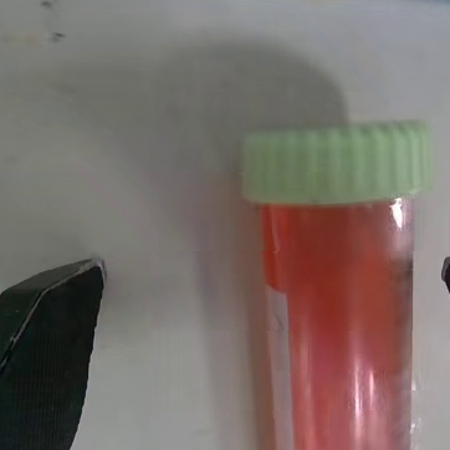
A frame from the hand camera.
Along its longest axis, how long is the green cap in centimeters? 4
